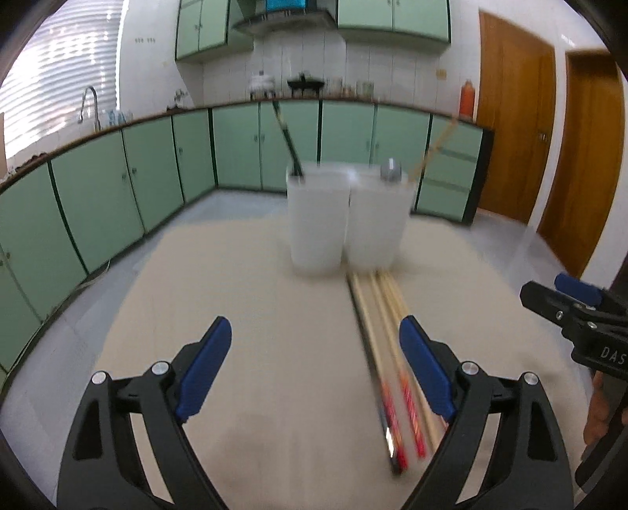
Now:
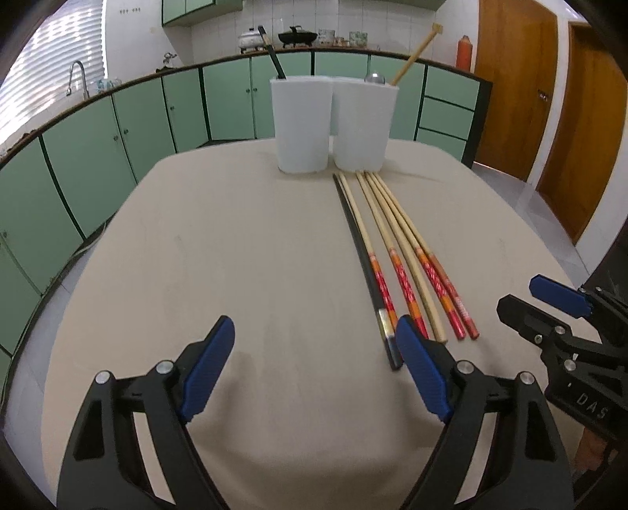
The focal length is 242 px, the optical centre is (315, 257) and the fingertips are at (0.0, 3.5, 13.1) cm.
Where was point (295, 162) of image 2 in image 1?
[309, 258]
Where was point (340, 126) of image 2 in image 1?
[355, 224]
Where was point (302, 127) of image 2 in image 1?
[316, 232]
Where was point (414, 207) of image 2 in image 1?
[424, 308]
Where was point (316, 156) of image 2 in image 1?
[330, 254]
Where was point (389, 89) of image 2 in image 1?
[406, 194]
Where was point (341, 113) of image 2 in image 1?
[357, 214]
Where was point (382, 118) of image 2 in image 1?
[396, 221]
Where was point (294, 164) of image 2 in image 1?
[308, 259]
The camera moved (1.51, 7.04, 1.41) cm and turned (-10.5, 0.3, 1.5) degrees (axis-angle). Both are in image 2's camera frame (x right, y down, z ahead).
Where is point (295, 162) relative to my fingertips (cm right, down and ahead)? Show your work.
Same point in image 1: (309, 258)
Lens distortion: too large to triangulate
Estimated depth ≈ 28.7 cm
Right of the camera ≈ -2.5 cm
Down from the camera ≈ -11.9 cm
From the fingertips = (right, down, depth) - fingertips = (-2.5, -11.9, 28.7) - (0.0, 3.5, 13.1) = (-2.5, -15.4, 15.6) cm
Between the fingers? no
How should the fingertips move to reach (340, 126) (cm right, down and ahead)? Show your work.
Same point in image 1: (355, 224)
Lens distortion: too large to triangulate
Estimated depth ≈ 25.9 cm
Right of the camera ≈ 3.0 cm
Down from the camera ≈ -15.8 cm
From the fingertips = (right, down, depth) - fingertips = (3.0, -15.8, 25.9) - (0.0, 3.5, 13.1) = (3.0, -19.3, 12.8) cm
Between the fingers? no
